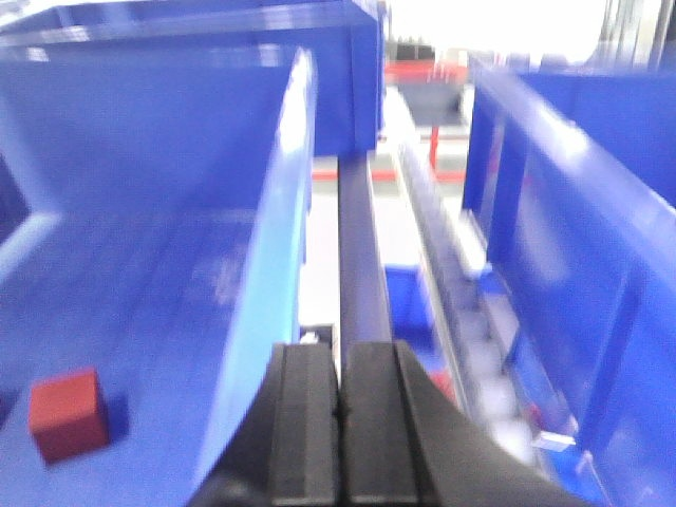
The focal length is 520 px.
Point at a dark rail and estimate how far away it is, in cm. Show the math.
Pixel: (359, 255)
Endpoints: (339, 264), (381, 263)
Apparent size = √((381 − 339)² + (264 − 263)²) = 42 px
Physical size ≈ 3.7 cm
Distance from the camera = focal length × physical size ÷ apparent size = 520 × 3.7 ÷ 42 = 45.8 cm
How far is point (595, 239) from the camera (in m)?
0.281
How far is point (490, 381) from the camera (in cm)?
38.9
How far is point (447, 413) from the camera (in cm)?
8.4
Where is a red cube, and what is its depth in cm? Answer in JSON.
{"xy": [69, 415], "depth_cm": 29.3}
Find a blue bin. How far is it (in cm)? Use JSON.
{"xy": [138, 286], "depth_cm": 45.2}
